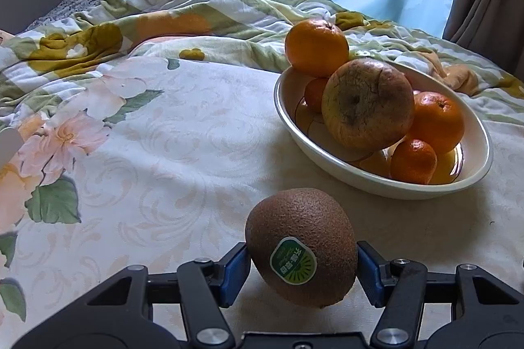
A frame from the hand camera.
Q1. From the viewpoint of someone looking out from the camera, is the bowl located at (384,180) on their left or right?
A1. right

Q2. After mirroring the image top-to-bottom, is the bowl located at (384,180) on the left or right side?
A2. right

